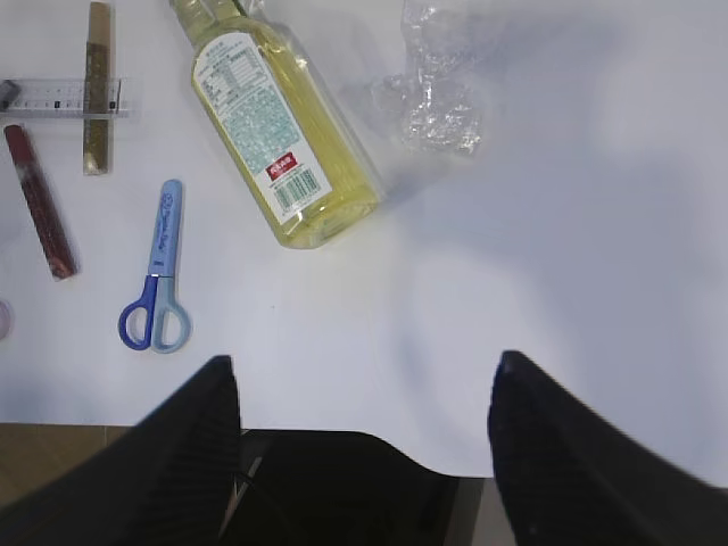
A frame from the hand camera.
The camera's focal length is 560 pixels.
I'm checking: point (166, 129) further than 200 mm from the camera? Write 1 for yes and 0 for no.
1

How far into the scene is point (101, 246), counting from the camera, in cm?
Approx. 42 cm

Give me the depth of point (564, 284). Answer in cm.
Approx. 33 cm

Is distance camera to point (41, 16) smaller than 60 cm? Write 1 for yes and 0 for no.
1

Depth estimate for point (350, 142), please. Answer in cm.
Approx. 37 cm

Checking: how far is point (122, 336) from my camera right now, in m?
Approx. 0.40 m

